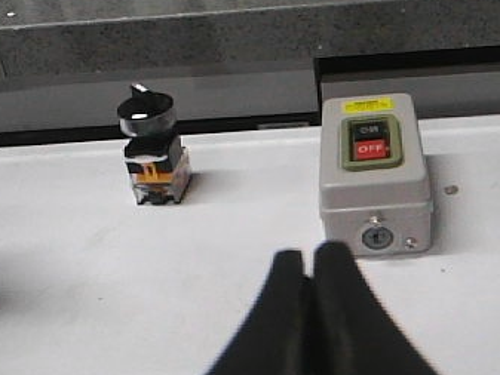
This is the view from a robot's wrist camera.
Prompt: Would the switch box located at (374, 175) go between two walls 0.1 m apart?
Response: Yep

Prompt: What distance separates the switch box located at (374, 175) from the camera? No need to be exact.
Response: 0.38 m

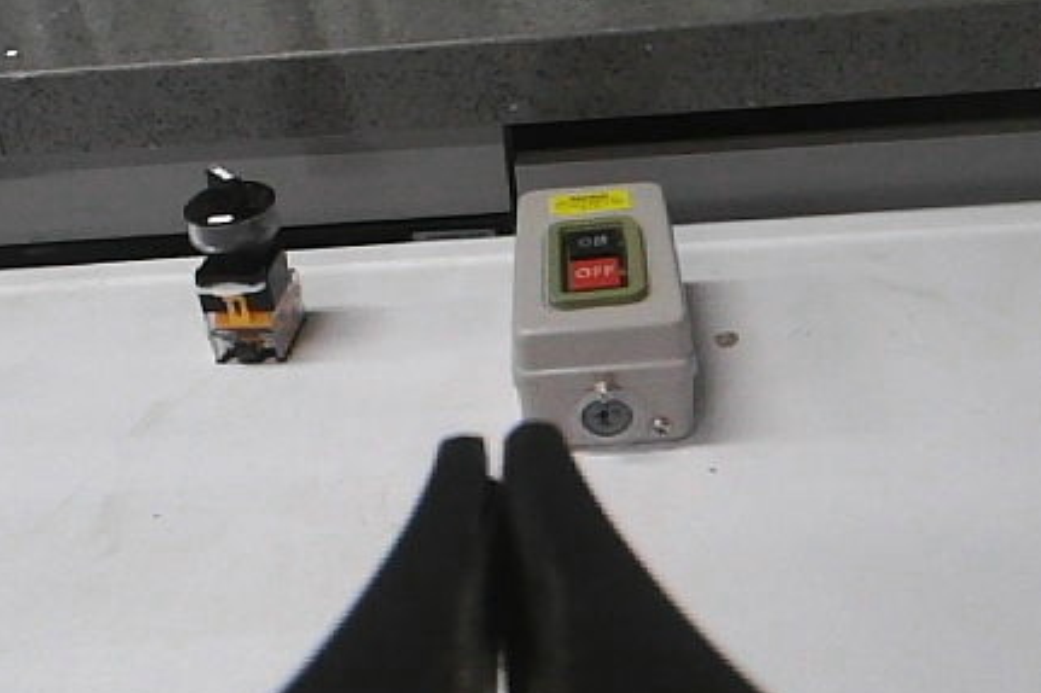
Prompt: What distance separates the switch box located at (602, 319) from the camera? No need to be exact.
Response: 0.38 m

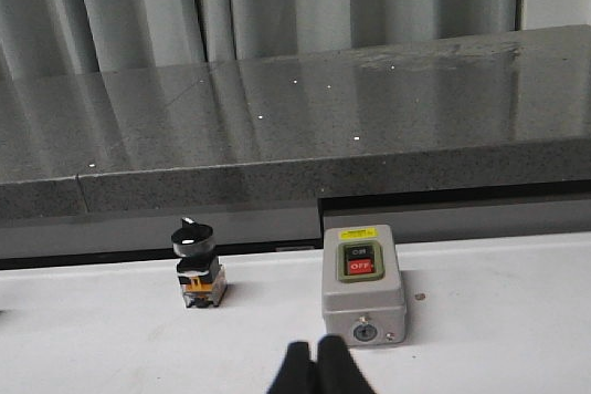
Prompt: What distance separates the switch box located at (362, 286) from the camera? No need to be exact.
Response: 0.38 m

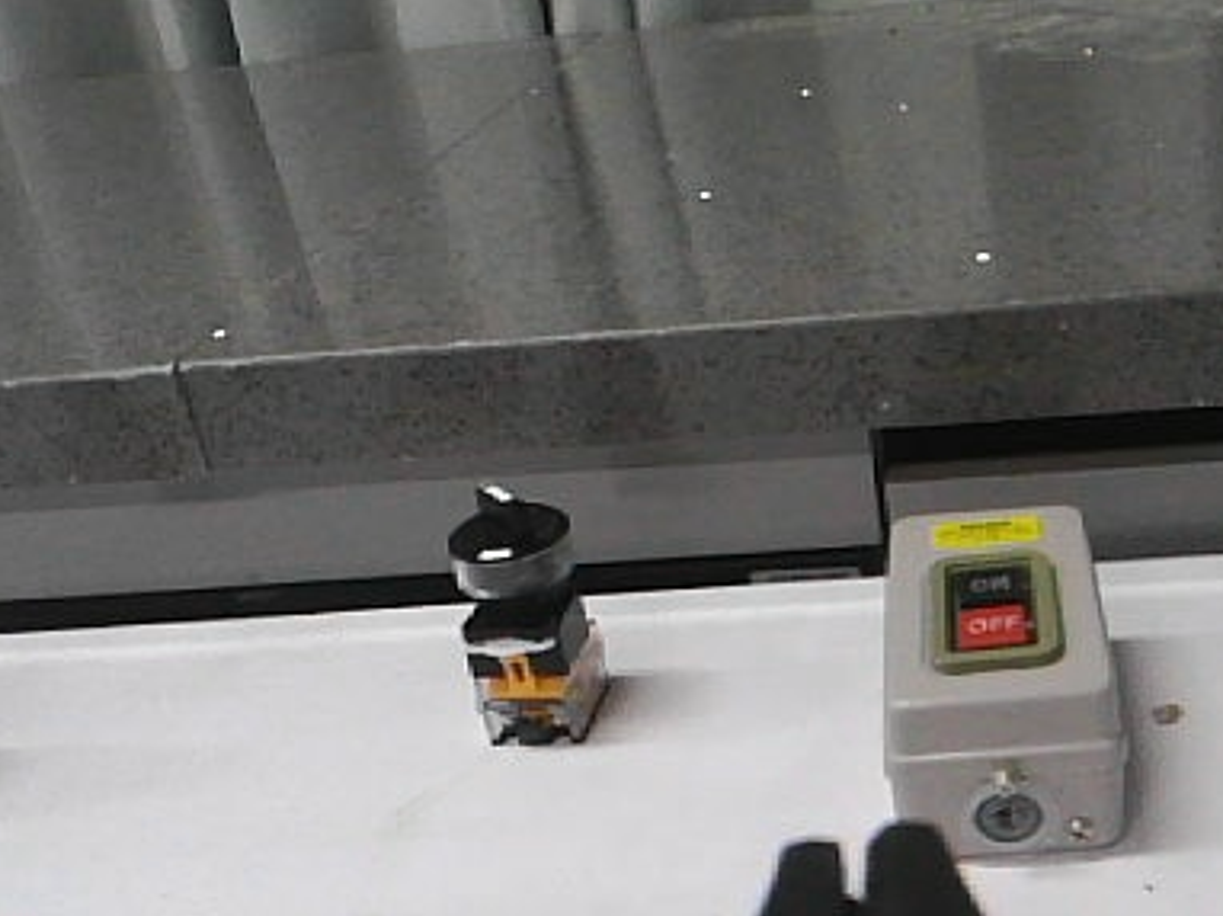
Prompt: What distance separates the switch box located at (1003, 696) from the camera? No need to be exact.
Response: 0.37 m

